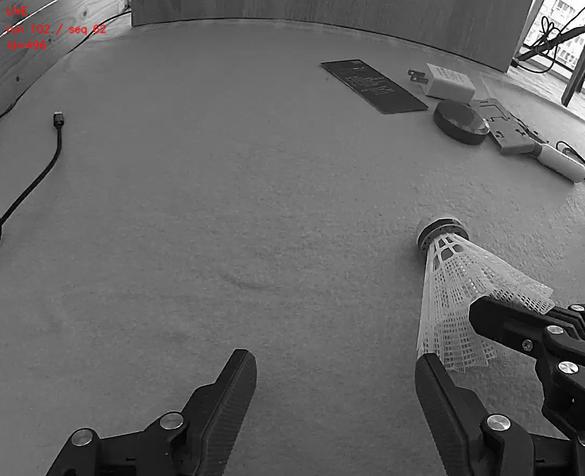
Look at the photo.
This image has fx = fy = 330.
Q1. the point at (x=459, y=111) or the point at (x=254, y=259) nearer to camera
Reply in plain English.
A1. That would be the point at (x=254, y=259).

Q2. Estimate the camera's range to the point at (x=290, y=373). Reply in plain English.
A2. I'd estimate 13.0 centimetres.

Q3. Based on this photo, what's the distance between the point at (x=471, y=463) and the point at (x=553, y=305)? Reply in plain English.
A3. I get 8.7 centimetres.

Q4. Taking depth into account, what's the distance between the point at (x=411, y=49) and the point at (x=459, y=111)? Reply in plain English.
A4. That's roughly 16.5 centimetres.

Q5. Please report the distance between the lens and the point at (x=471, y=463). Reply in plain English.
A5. I'd estimate 5.3 centimetres.

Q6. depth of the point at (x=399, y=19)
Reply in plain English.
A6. About 34.8 centimetres from the camera.

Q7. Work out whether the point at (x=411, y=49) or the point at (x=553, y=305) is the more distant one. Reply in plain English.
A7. The point at (x=411, y=49), it's more distant.

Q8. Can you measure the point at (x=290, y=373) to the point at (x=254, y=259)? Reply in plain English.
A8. I'd say 5.8 centimetres.

